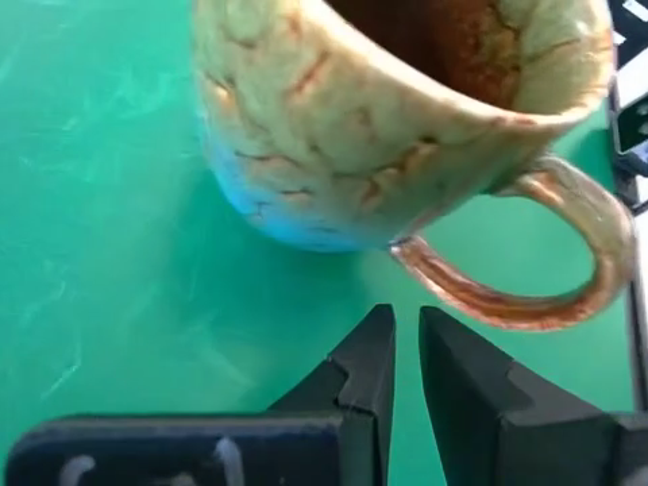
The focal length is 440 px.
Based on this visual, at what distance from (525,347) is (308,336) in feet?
0.337

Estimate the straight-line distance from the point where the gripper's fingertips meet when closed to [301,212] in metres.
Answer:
0.038

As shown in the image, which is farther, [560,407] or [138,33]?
[138,33]

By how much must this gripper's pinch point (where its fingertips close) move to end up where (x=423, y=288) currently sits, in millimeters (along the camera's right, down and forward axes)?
(21, -1, 75)

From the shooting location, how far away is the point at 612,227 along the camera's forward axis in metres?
0.085

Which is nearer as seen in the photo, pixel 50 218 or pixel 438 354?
pixel 438 354

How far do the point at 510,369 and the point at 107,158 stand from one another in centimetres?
14.9

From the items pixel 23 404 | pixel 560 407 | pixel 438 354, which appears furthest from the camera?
pixel 23 404

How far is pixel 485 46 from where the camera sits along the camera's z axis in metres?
0.123

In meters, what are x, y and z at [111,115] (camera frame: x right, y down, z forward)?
(-0.077, -0.046, 0.167)

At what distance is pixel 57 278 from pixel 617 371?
0.240 metres

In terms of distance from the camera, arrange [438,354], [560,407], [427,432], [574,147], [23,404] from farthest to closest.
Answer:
[574,147] → [427,432] → [23,404] → [438,354] → [560,407]

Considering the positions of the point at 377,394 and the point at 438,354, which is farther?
the point at 438,354

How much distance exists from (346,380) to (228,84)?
0.060m

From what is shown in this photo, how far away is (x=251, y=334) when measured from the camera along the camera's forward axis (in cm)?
15.3

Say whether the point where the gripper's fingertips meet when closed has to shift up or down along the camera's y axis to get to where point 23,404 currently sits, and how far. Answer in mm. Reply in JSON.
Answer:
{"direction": "down", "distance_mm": 24}

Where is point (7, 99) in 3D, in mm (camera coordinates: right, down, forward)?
(-106, -48, 158)

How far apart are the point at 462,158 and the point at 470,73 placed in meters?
0.068

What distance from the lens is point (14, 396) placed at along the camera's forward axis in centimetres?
12.7

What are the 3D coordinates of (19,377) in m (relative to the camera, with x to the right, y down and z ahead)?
(-0.084, 0.037, 0.129)

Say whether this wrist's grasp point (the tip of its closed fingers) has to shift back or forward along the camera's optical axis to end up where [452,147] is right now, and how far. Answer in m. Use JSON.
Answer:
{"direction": "back", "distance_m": 0.036}

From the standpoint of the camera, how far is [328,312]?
0.164 m

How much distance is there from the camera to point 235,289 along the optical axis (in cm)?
15.7

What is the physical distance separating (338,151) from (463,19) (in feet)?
0.260

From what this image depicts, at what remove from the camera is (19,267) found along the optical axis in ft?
0.457

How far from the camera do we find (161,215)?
15.9 centimetres

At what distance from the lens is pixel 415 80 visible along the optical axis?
0.064 meters
